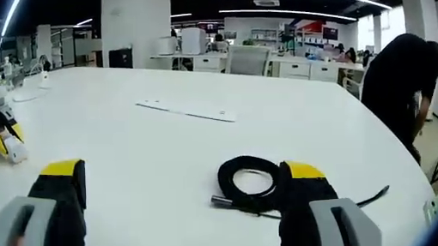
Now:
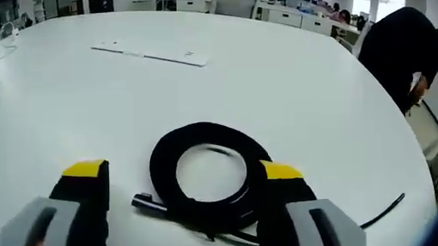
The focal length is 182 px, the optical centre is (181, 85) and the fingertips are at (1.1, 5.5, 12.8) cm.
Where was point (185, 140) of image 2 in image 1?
[235, 166]
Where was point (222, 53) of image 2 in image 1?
[245, 110]
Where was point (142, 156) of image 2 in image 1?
[208, 179]
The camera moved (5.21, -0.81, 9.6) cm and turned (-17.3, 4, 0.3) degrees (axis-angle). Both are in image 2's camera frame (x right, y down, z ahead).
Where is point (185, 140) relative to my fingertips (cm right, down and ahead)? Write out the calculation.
In image 1: (235, 166)
Lens distortion: too large to triangulate
Depth by eye ≈ 14.4 cm
Right of the camera ≈ 0.4 cm
Down from the camera ≈ 4.6 cm
Offset = (right, down, depth) - fingertips = (0.4, 4.6, 14.4) - (1.1, 5.5, 12.8) = (-0.7, -0.9, 1.6) cm
Between the fingers? no
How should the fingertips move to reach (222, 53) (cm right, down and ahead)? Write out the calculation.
In image 1: (245, 110)
Lens distortion: small
With the camera's turn undone = (245, 110) rotated by (17.3, -4, -0.3) degrees = (231, 54)
Parallax in x = 231 - 222 = 9 px, too small to triangulate
Depth by eye ≈ 35.0 cm
Right of the camera ≈ 8.1 cm
Down from the camera ≈ -6.2 cm
Offset = (right, down, depth) - fingertips = (8.1, -6.2, 35.0) - (1.1, 5.5, 12.8) = (7.0, -11.7, 22.2) cm
Between the fingers? no
